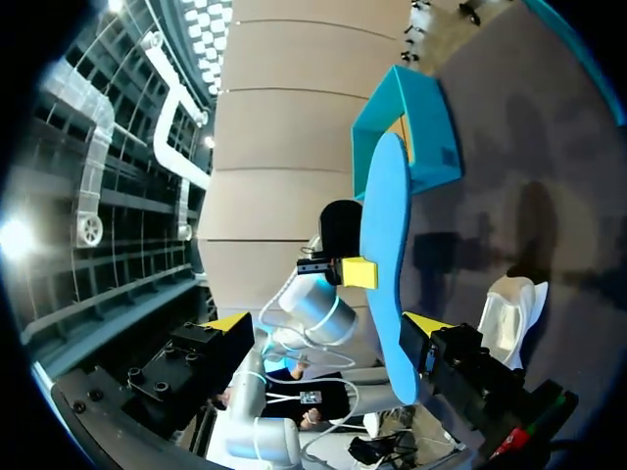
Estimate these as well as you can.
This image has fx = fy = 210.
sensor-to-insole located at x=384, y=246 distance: 0.15 meters.
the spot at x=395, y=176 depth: 0.14 meters.
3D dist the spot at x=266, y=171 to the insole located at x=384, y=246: 1.87 meters.
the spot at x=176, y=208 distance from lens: 4.85 meters.
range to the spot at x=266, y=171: 1.80 meters.
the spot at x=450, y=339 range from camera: 0.07 meters.
